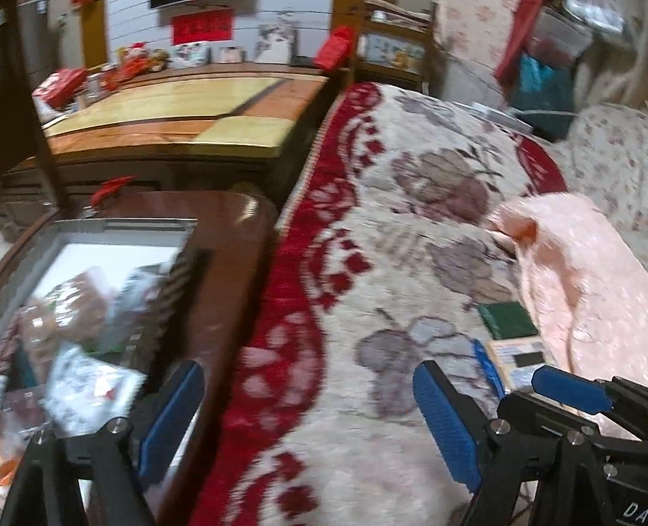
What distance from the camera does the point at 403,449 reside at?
184 mm

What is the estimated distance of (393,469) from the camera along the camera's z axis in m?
0.17

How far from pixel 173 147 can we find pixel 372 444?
0.56 metres

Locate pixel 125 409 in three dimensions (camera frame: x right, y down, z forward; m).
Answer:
(-0.109, 0.079, 0.123)

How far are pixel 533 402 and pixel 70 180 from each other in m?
0.95

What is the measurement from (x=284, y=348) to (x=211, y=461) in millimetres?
113

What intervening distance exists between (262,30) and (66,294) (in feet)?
6.43

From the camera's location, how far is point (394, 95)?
1.715ft

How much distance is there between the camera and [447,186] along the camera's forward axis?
435 millimetres

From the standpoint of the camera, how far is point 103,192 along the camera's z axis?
34.9 cm

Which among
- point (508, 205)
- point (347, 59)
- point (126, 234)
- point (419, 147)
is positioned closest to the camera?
point (126, 234)

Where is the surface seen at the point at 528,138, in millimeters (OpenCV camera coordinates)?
(483, -302, 537)

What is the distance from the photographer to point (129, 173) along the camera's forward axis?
54.3 centimetres

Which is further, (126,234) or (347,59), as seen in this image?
(347,59)

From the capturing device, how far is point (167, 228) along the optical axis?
27.9 centimetres

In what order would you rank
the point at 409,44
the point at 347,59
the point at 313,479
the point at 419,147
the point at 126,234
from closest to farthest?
1. the point at 313,479
2. the point at 126,234
3. the point at 419,147
4. the point at 409,44
5. the point at 347,59

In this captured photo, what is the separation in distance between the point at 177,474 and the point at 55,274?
0.917ft

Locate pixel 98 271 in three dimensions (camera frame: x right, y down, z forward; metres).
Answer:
(-0.247, 0.005, 0.259)

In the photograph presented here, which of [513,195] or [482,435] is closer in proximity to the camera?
[482,435]

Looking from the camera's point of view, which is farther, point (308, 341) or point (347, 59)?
point (347, 59)

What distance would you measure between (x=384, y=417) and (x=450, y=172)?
0.38 metres

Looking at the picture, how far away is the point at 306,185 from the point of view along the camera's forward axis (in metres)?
0.45

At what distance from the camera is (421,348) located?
0.25 m
